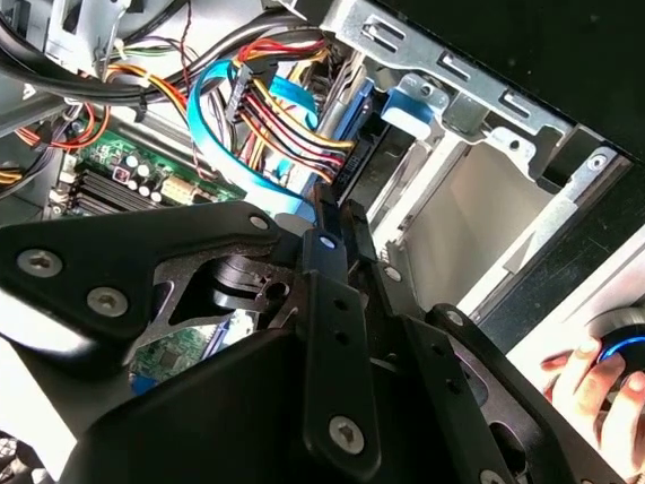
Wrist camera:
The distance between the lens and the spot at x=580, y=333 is 39.5 cm.
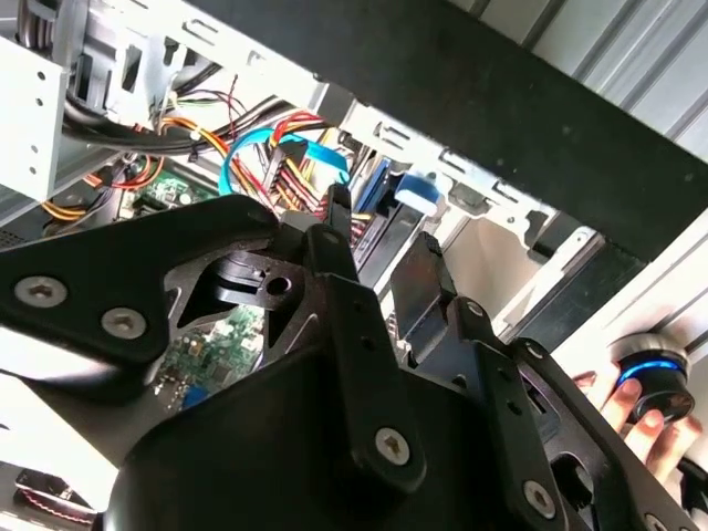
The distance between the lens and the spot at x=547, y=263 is 17.2 cm.
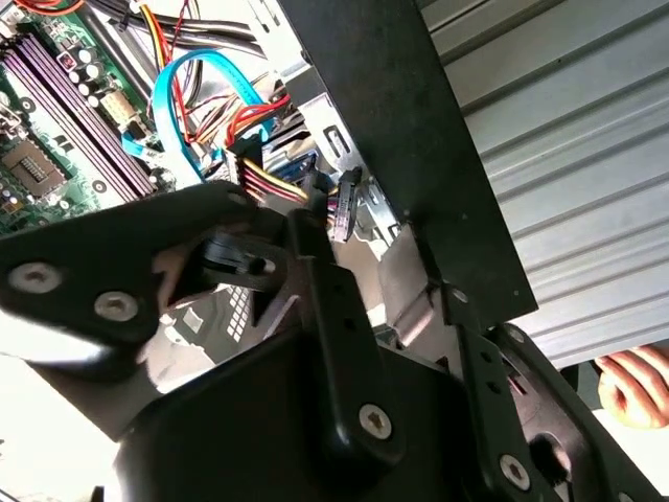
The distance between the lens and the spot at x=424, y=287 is 12.3 cm.
